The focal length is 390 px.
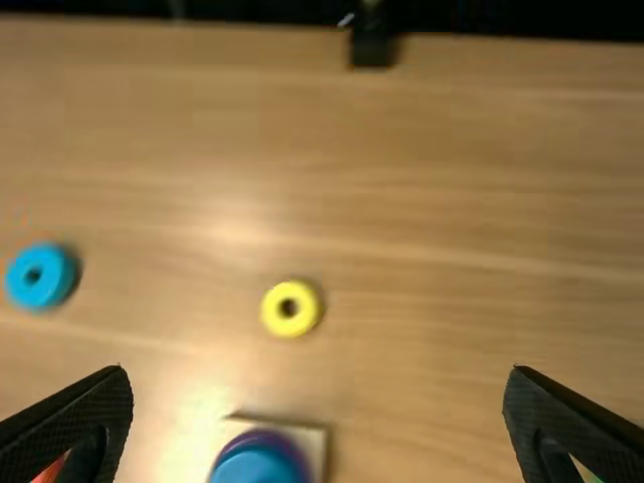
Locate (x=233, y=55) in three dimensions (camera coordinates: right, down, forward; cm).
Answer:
(-9.1, -20.9, 43.2)

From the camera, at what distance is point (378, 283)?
346 mm

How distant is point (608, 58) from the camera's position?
1.244 feet

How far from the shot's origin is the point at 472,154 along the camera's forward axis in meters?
0.37

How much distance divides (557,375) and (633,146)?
222mm

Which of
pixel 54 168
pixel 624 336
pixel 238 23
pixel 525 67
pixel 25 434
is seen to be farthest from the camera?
pixel 238 23

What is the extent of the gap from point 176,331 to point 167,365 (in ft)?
0.10

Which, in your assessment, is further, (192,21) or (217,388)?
(192,21)

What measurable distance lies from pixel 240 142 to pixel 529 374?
0.36 m

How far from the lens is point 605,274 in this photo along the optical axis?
1.071 feet

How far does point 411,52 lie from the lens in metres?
0.41

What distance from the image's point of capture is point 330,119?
1.299 ft

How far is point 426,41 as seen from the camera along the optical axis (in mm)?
408

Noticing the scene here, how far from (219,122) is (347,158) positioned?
0.466 feet

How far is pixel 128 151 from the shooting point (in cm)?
41.4

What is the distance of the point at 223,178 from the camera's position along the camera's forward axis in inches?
15.43

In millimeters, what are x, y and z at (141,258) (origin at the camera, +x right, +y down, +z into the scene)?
(-170, 14, 379)

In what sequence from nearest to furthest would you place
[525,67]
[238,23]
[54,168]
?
[525,67] < [54,168] < [238,23]

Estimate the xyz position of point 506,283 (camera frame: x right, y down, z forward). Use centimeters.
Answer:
(16.4, 3.4, 33.4)

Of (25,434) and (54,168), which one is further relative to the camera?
(54,168)

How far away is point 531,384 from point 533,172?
331mm

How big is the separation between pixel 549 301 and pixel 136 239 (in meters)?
0.38

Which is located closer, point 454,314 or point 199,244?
point 454,314
